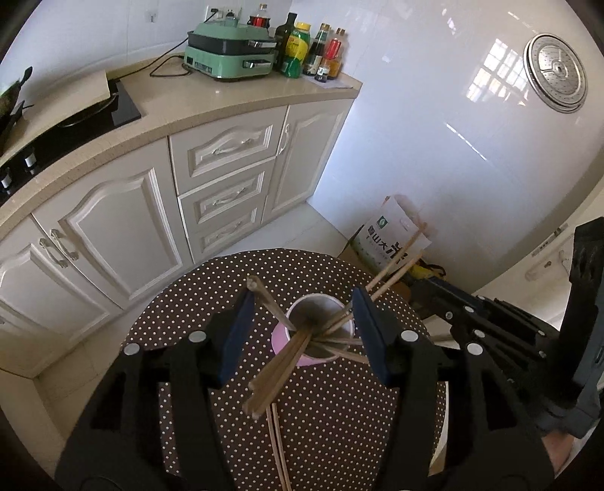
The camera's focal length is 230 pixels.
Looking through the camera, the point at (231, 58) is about 53.0 centimetres away.
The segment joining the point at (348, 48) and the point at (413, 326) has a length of 107.3 centimetres.
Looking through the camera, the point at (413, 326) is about 38.5 centimetres away.
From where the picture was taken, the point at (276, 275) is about 38.2 centimetres away.
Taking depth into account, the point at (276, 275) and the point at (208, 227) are 58.7 centimetres apart.
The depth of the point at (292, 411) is 25.7 centimetres.
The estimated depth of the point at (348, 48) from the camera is 78.0 centimetres.
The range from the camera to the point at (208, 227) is 86.1 centimetres.
